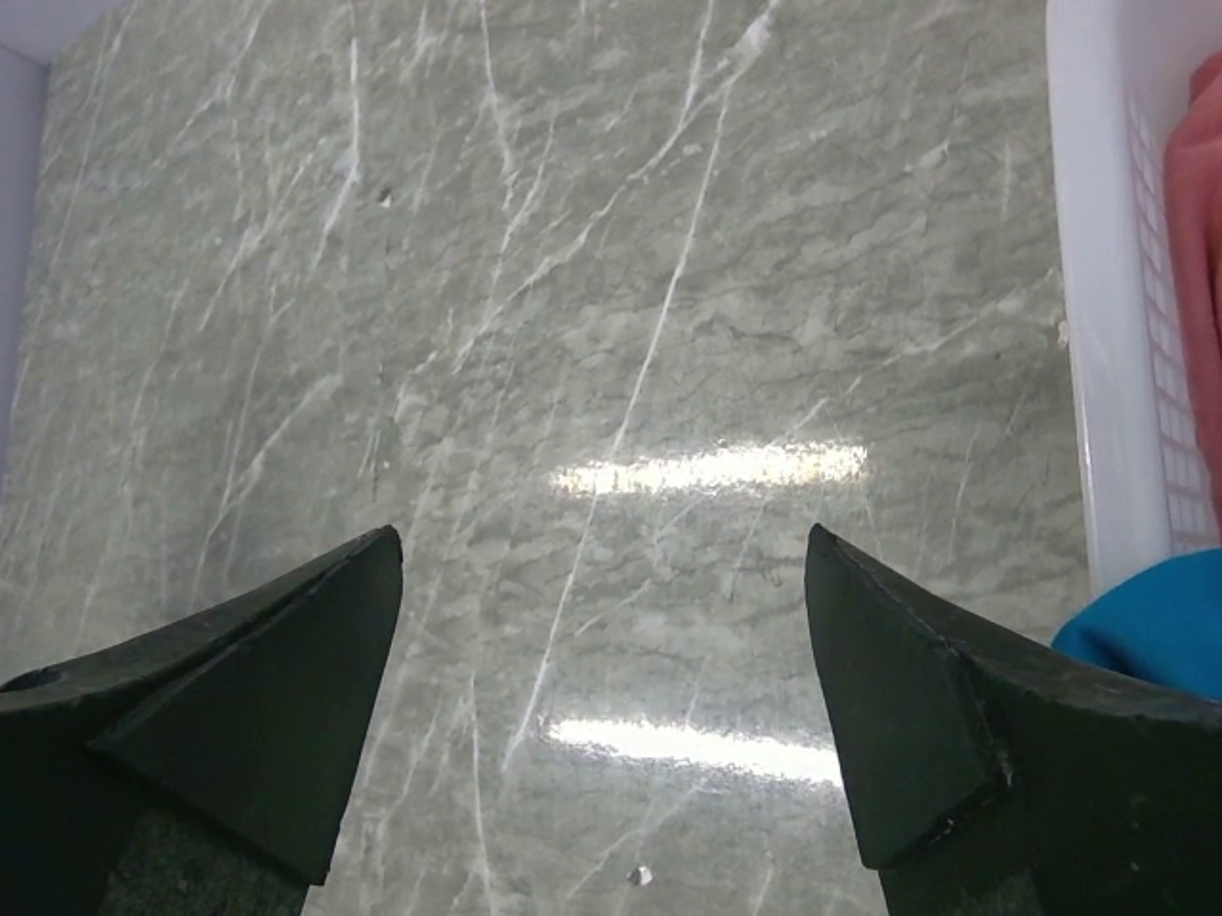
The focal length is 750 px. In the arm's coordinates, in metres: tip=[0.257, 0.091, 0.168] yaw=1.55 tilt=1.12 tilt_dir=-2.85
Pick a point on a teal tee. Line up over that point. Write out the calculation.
Teal tee: pixel (1156, 640)
Going straight down, the gripper lands at: (844, 559)
Gap right in the picture ≈ 0.091 m
Gap up in the picture ≈ -0.017 m
Picture right, in the arm's axes = (cos(yaw), sin(yaw)) = (cos(1.55), sin(1.55)) = (0.021, 1.000)
Picture up, in the arm's axes = (-sin(yaw), cos(yaw)) = (-1.000, 0.021)
Move = gap right × picture right + gap up × picture up = 0.091 × (0.021, 1.000) + (-0.017) × (-1.000, 0.021) = (0.019, 0.091) m
Target = tip + move = (0.257, 0.091) + (0.019, 0.091) = (0.276, 0.182) m
Distance to move = √(0.019² + 0.091²) = 0.093 m
Lined up already (within 0.02 m)? 0.093 ≥ 0.02, so no
